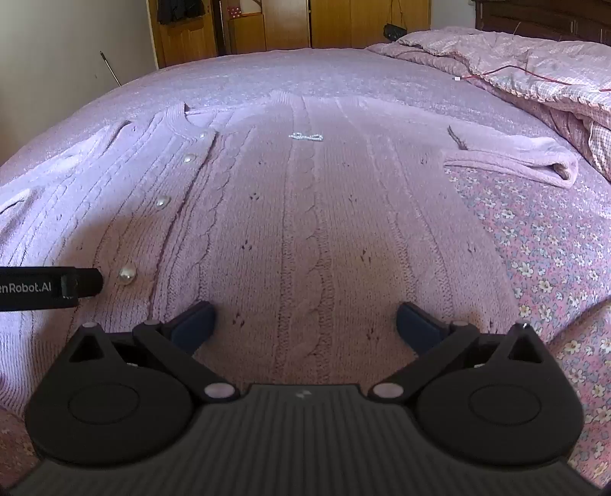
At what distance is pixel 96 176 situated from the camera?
26.8cm

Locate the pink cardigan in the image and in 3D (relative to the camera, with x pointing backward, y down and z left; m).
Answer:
(290, 229), at (-0.179, -0.004, 0.010)

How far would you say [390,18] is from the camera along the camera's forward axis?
2178mm

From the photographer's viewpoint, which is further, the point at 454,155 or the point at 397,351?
the point at 454,155

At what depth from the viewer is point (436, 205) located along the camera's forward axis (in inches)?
7.51

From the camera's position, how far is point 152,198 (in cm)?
21.8

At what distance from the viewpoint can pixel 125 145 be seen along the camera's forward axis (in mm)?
317

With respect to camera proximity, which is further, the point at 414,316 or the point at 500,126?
the point at 500,126

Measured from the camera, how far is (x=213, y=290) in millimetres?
147

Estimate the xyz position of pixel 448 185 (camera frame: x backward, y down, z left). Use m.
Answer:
(-0.211, -0.042, -0.115)

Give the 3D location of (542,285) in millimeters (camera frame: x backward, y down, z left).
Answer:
(-130, 30, -145)

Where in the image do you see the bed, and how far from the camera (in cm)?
(267, 73), 63.4 cm

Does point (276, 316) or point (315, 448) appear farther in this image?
point (276, 316)

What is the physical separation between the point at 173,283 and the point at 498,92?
2.629ft

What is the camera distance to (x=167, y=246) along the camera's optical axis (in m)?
0.173

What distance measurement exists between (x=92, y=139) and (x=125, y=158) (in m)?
0.154

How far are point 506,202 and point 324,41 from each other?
283.0 centimetres

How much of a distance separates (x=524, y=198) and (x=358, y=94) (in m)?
0.329

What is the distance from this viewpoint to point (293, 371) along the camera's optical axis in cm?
11.5
